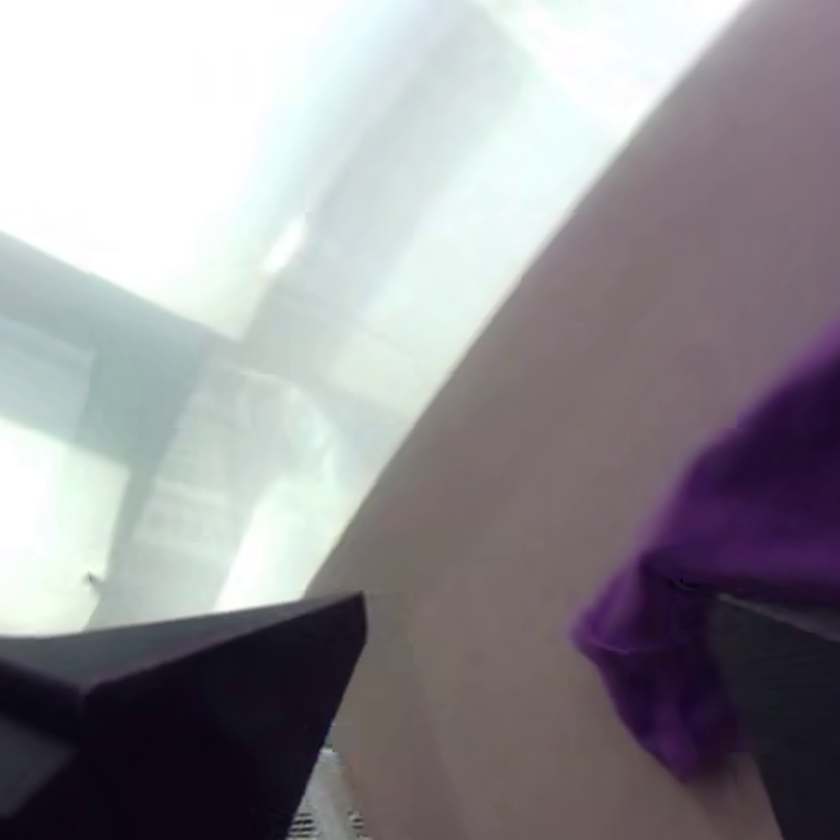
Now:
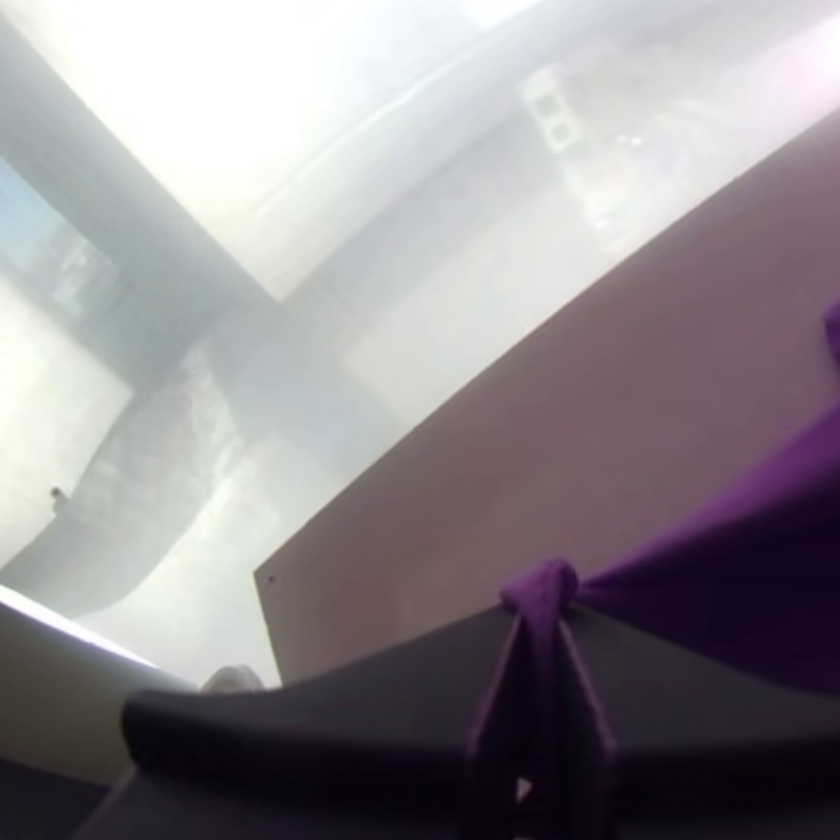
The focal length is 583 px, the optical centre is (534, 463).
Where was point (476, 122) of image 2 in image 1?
[382, 84]
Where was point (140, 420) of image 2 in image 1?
[157, 489]
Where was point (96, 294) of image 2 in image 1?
[61, 388]
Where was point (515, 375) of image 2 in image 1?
[494, 351]
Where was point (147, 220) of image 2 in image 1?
[80, 303]
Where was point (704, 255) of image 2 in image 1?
[678, 154]
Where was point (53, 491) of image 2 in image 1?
[87, 578]
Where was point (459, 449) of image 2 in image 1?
[450, 451]
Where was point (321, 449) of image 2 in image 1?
[338, 469]
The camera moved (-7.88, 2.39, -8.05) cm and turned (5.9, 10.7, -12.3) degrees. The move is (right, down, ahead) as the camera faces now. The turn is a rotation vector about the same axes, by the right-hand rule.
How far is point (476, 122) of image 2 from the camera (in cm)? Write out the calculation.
Match in image 1: (382, 84)
Lens distortion: too large to triangulate
Depth ≈ 48.1 cm
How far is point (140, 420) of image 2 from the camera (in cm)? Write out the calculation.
Match in image 1: (157, 489)
Lens distortion: too large to triangulate
Depth ≈ 49.9 cm
